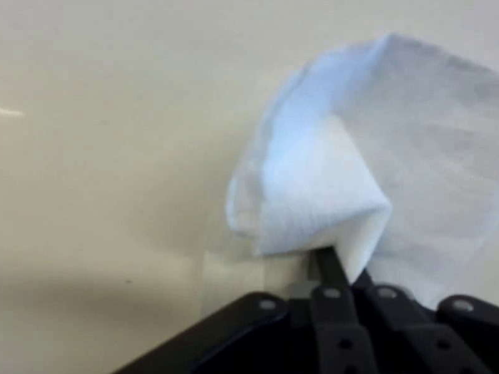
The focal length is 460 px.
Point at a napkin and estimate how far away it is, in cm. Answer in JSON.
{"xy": [444, 138], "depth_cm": 16.1}
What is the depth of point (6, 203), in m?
0.160
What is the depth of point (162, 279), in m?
0.171
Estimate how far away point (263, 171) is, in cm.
16.0
